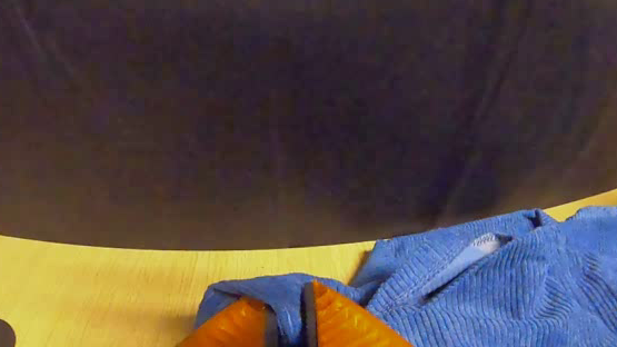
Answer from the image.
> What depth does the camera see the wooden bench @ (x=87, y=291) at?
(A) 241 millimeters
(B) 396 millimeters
(A) 241 millimeters
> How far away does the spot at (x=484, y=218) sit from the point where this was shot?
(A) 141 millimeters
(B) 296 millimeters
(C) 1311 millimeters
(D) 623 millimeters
(B) 296 millimeters
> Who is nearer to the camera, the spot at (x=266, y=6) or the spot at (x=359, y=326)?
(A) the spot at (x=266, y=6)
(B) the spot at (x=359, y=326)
(B) the spot at (x=359, y=326)
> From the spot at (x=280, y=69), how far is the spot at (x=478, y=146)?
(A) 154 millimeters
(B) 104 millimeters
(A) 154 millimeters
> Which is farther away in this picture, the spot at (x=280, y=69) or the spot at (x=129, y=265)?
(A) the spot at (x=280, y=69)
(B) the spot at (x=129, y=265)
(B) the spot at (x=129, y=265)
